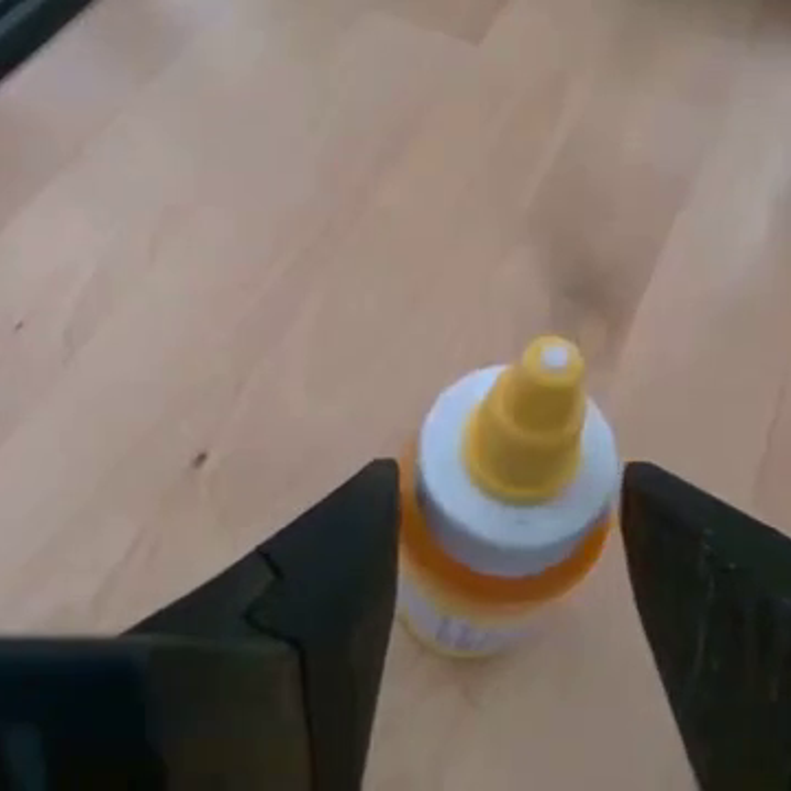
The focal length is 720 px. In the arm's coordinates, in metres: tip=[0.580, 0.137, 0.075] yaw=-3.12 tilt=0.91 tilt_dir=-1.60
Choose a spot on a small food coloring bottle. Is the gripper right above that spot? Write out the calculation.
Small food coloring bottle: at (506, 517)
Spot straight below the gripper: (510, 514)
Error right in the picture: about -0.002 m
Error up in the picture: about -0.004 m
Picture right, in the arm's axes = (cos(yaw), sin(yaw)) = (cos(-3.12), sin(-3.12)) = (-1.000, -0.022)
Picture up, in the arm's axes = (-sin(yaw), cos(yaw)) = (0.022, -1.000)
Move = error right * picture right + error up * picture up = -0.002 * (-1.000, -0.022) + (-0.004) * (0.022, -1.000) = (0.002, 0.004) m
Target = tip + move = (0.580, 0.137) + (0.002, 0.004) = (0.582, 0.141) m
Distance to move = sqrt(0.002^2 + 0.004^2) = 0.004 m
Lined up (within 0.02 m)? 0.004 < 0.02, so yes
